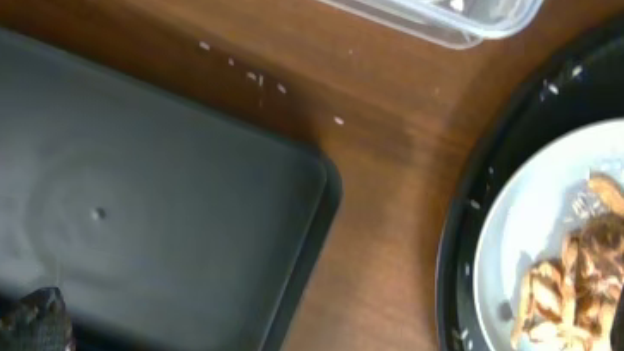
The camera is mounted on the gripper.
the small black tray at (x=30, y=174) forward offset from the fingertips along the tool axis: 22.5 cm
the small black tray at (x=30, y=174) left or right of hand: Left
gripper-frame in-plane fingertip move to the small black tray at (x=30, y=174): Left by 19.8 cm; down by 11.3 cm
